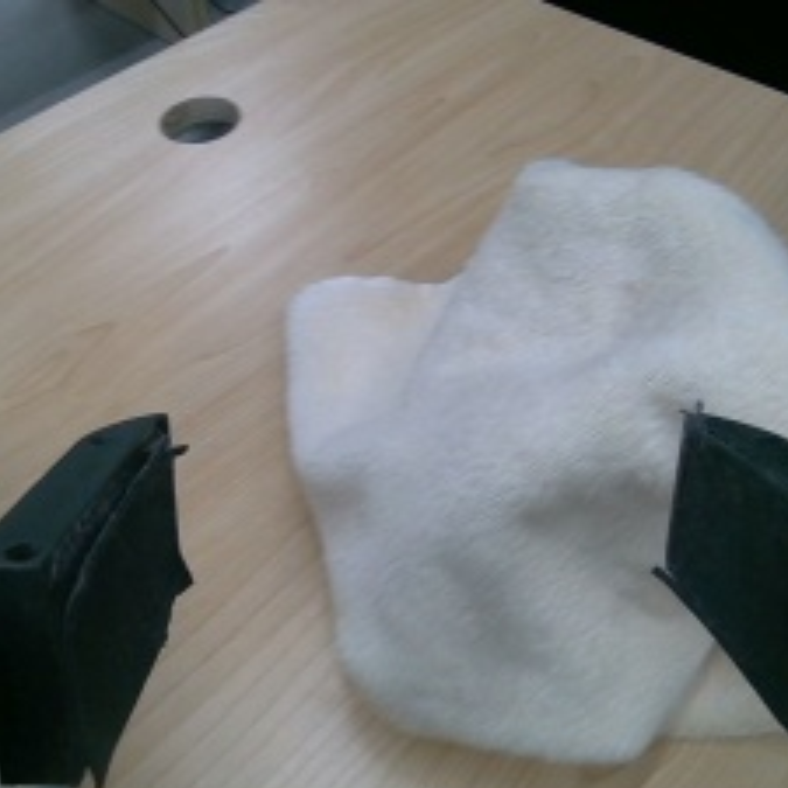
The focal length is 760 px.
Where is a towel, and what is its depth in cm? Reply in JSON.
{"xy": [492, 390], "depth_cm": 21.2}
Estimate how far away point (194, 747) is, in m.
0.250
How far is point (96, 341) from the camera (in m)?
0.357
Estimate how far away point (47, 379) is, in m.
0.346
